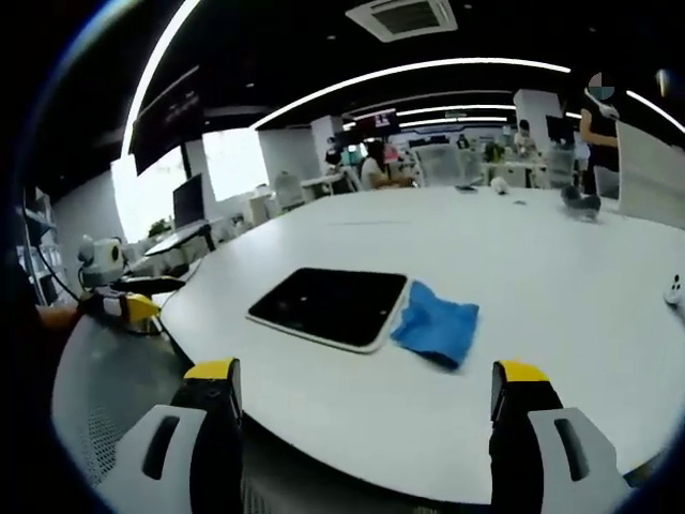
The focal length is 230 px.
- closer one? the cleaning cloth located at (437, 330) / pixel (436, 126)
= cleaning cloth located at (437, 330)
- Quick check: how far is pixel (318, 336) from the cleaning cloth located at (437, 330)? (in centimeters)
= 13.8
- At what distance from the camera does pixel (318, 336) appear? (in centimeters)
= 26.1
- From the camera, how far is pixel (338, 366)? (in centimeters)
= 22.0
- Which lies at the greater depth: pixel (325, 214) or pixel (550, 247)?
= pixel (325, 214)
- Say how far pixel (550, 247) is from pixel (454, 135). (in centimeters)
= 601.7
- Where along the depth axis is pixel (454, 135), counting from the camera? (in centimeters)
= 487.1
